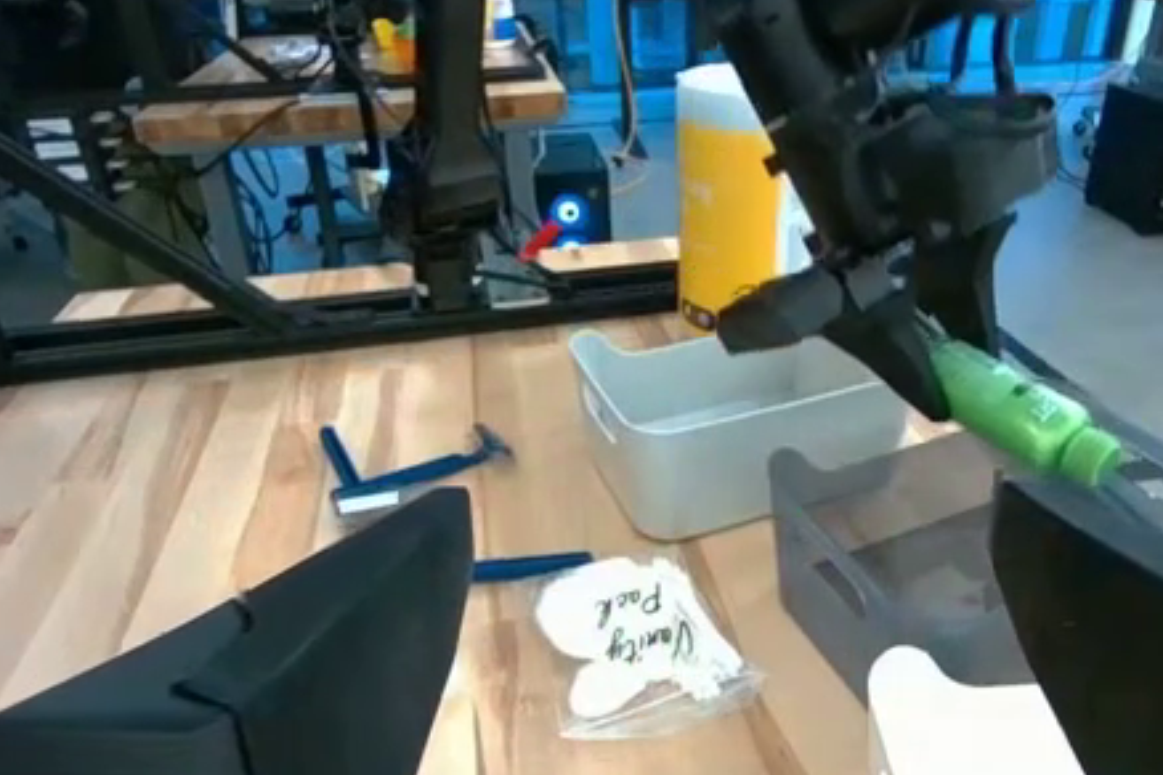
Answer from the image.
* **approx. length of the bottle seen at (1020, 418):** 3 inches.
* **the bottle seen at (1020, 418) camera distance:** 14 inches.
